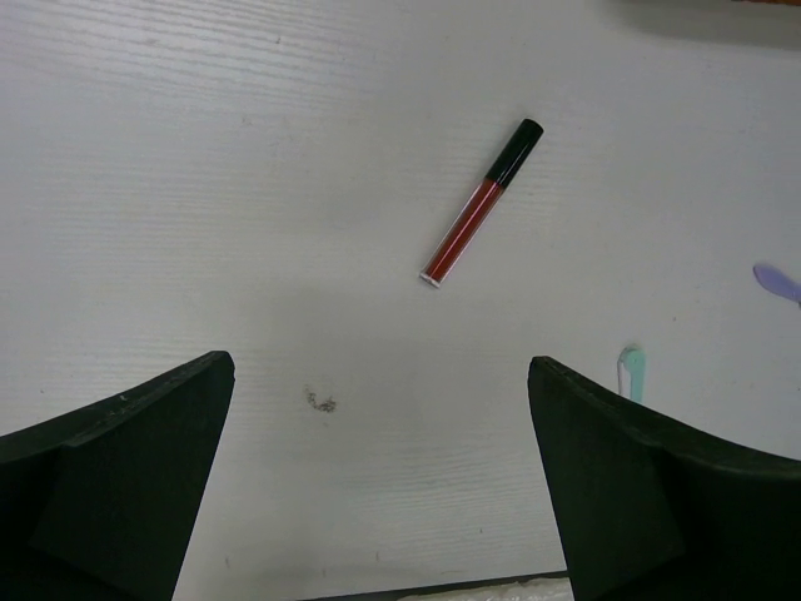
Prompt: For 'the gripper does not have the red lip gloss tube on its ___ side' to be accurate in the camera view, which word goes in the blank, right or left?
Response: left

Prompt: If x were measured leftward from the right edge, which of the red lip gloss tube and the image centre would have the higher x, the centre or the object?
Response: the centre

